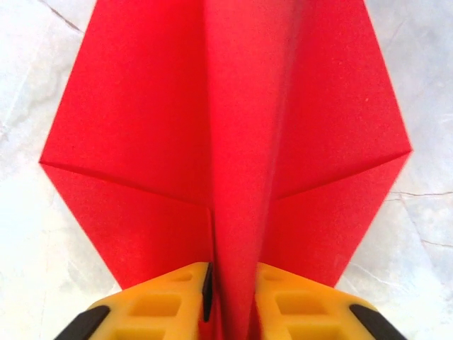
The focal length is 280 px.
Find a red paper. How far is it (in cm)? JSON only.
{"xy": [228, 134], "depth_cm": 7.5}
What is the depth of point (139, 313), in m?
0.066
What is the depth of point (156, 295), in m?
0.069
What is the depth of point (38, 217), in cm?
9.3
